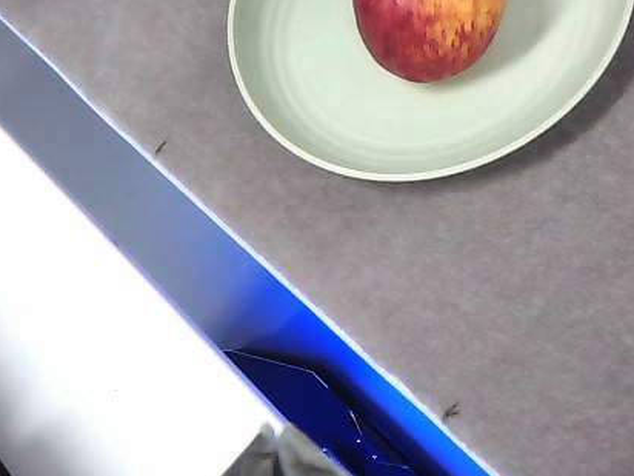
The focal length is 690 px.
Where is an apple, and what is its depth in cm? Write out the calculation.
Position in the image: (428, 3)
Edges: (356, 13), (502, 13)
Size in the image = 502 - 356 = 146 px
Physical size ≈ 6.4 cm
Depth = focal length * physical size / size in the image = 690 * 6.4 / 146 = 30.2 cm
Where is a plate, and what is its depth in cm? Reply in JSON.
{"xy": [360, 122], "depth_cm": 36.4}
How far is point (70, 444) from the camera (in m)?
0.367
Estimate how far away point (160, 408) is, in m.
0.356
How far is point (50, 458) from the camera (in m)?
0.368
